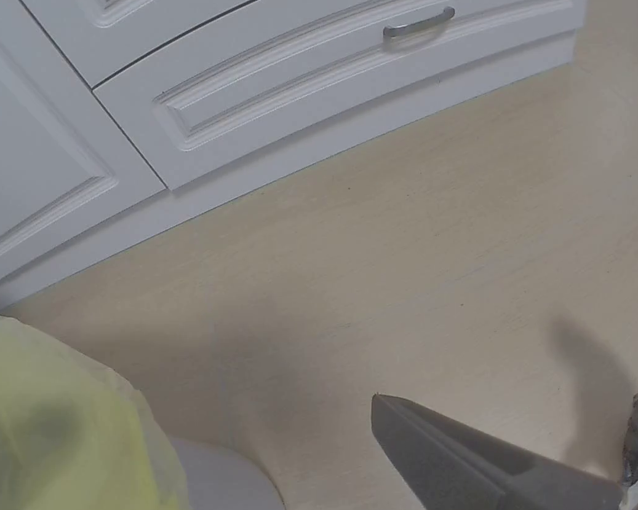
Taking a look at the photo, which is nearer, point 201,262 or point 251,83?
point 251,83

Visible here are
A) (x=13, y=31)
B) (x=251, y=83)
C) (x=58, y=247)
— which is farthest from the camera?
(x=58, y=247)

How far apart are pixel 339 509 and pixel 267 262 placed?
293mm

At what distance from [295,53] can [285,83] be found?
0.04m

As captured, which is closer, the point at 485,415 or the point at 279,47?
the point at 485,415

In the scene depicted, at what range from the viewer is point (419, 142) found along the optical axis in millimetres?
475

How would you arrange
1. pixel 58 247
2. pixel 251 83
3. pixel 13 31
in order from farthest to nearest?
1. pixel 58 247
2. pixel 251 83
3. pixel 13 31

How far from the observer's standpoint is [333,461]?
0.28 m

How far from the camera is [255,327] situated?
372mm

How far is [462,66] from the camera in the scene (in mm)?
440

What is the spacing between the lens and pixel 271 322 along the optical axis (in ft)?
1.22

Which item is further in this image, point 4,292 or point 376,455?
point 4,292

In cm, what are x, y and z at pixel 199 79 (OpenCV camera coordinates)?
(-12.5, -20.1, 31.2)

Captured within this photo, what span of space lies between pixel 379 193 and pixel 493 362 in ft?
0.81

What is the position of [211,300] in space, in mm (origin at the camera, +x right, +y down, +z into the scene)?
(-140, 61, 402)

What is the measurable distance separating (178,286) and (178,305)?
0.03 metres

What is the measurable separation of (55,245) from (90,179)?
16.2cm

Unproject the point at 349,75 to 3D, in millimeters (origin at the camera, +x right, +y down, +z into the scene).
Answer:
(49, -227, 386)

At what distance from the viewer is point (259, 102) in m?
0.37

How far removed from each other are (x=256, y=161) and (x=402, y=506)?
0.45 metres

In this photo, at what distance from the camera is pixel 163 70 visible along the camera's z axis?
0.29 m

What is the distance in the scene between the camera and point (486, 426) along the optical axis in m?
0.28

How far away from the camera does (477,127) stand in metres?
0.47
